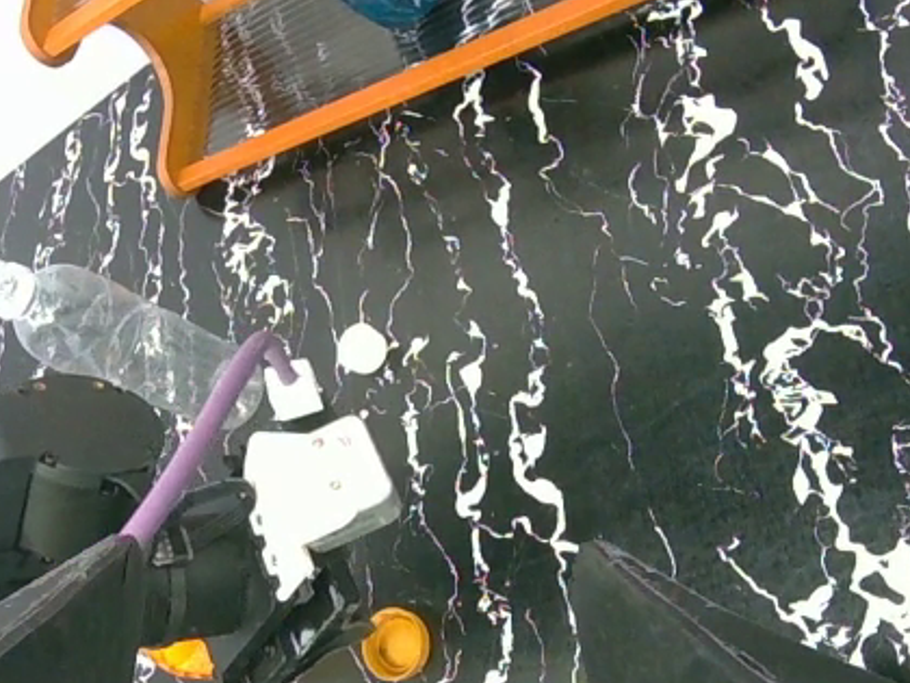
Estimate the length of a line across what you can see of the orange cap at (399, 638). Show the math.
Physical size ≈ 4.1 cm
Endpoints: (384, 678), (410, 612)
Apparent size = √((410 − 384)² + (678 − 612)²) = 71 px
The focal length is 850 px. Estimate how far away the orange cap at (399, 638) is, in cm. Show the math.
Depth = focal length × physical size ÷ apparent size = 850 × 4.1 ÷ 71 = 49.1 cm
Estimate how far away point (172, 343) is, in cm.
54.5
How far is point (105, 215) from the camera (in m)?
0.803
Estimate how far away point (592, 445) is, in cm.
45.4
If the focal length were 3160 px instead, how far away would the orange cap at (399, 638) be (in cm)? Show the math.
Depth = focal length × physical size ÷ apparent size = 3160 × 4.1 ÷ 71 = 182.5 cm
